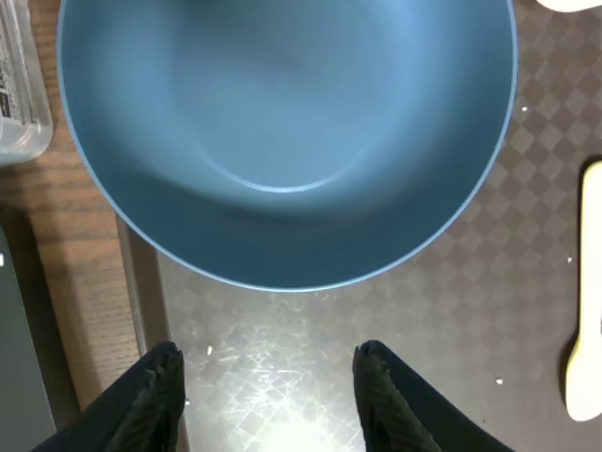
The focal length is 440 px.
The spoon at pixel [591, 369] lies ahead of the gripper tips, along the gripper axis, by 12.5 cm.
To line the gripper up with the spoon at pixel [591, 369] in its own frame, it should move 20.0 cm to the right and 13.4 cm down.
